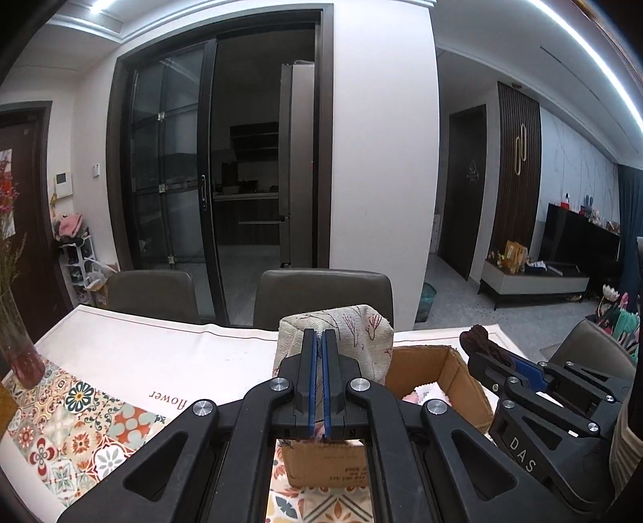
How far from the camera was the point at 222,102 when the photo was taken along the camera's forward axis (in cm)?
266.9

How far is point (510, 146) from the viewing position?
161.7 centimetres

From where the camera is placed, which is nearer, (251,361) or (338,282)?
(251,361)

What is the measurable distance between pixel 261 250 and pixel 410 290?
7.495 feet

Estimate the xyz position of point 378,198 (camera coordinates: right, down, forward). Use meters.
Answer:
(0.315, -0.393, 1.237)

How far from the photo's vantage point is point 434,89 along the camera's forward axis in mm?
960

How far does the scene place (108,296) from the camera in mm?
603

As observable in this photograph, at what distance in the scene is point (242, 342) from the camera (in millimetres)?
539

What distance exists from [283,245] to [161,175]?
3.213 feet

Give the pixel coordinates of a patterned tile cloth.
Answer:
(80, 419)

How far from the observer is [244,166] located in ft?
10.489

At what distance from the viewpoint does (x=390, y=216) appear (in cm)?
127.1

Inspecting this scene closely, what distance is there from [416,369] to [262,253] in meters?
2.987

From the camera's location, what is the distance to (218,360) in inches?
18.80

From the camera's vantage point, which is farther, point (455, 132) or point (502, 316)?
point (455, 132)

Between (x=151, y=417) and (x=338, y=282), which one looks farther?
(x=338, y=282)

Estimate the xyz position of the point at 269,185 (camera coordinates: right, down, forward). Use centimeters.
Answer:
(-70.5, -125.7, 332.0)

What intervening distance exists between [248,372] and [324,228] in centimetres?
97.8

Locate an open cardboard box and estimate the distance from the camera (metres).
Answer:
(442,366), 0.320 metres
